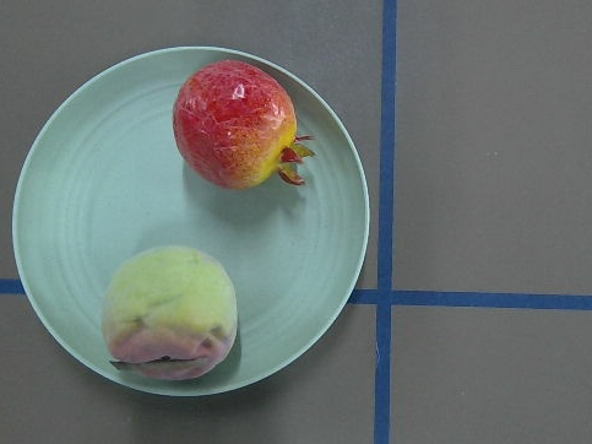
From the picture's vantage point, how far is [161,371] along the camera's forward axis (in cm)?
32.6

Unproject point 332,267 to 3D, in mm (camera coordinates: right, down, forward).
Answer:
(25, 31, 379)

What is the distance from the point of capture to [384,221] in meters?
0.399

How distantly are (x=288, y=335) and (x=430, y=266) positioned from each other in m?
0.111

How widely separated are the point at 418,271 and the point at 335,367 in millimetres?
88

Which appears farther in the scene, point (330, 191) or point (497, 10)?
point (497, 10)

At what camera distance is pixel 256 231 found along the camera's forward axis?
1.293ft

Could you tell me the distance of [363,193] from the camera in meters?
0.376

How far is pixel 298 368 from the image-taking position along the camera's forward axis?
383mm

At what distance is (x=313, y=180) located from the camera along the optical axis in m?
0.394

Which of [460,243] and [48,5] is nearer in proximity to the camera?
[460,243]

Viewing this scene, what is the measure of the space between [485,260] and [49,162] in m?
0.304

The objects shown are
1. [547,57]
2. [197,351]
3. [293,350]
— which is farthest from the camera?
[547,57]

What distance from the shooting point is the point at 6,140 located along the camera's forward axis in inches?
16.34

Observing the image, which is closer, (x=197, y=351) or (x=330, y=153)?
(x=197, y=351)

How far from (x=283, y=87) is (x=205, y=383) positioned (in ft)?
0.665

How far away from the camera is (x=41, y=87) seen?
42.1cm

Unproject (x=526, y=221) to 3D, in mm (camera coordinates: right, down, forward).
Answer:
(165, -1, 396)

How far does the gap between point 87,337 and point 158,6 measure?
24.4 cm

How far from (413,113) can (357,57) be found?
0.059 meters

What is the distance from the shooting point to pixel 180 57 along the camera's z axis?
39.0cm

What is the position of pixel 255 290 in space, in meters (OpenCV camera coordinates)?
(-0.027, 0.046, 0.387)

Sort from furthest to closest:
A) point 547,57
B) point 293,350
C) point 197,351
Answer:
point 547,57
point 293,350
point 197,351
